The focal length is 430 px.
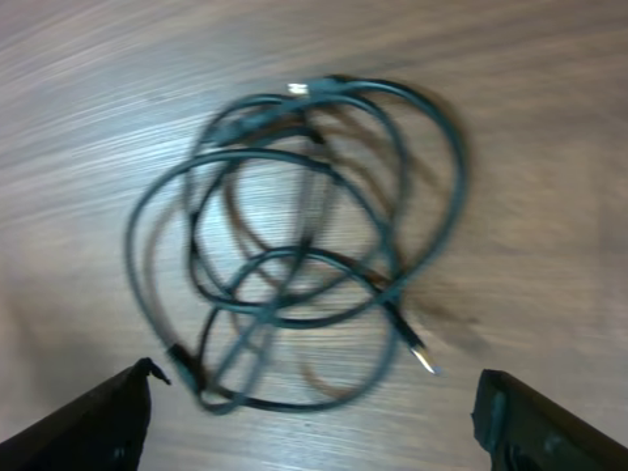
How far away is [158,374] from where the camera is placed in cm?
31.2

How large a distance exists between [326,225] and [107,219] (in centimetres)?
17.4

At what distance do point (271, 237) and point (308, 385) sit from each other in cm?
9.5

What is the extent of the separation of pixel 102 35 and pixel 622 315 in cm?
35.8

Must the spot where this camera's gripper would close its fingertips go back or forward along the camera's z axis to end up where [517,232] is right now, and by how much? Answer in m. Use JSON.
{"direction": "forward", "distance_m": 0.113}

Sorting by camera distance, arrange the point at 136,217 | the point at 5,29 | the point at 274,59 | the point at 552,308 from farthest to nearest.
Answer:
the point at 5,29 > the point at 136,217 > the point at 274,59 > the point at 552,308

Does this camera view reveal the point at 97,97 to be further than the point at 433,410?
Yes

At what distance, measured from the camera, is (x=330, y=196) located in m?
0.245

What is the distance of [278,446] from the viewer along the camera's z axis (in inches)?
10.97

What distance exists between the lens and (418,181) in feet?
0.735

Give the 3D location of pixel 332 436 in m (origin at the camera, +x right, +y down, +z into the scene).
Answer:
(0.012, 0.124, 0.261)

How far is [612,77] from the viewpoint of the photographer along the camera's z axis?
0.185 metres

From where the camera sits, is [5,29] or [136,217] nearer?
[136,217]

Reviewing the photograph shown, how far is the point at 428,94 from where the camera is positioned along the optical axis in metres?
0.217

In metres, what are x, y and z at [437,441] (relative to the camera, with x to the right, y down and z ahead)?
(0.069, 0.115, 0.236)

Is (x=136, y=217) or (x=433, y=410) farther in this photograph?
(x=136, y=217)

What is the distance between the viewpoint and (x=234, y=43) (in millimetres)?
258

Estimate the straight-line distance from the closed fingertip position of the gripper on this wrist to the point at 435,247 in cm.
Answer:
14.6

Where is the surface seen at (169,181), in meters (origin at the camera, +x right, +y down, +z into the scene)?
(-0.098, -0.037, 0.289)

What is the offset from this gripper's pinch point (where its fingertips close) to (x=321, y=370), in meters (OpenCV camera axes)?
(0.004, 0.048, 0.165)

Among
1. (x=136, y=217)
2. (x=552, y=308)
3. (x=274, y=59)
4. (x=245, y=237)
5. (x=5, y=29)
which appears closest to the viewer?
(x=552, y=308)

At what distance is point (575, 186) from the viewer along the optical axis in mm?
196

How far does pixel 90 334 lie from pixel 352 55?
0.287 metres

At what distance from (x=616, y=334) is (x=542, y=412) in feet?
0.532

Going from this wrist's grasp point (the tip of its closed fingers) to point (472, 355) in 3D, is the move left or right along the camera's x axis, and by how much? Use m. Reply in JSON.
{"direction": "right", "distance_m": 0.083}

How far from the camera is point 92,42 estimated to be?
30.3 centimetres

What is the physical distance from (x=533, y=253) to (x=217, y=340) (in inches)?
7.92
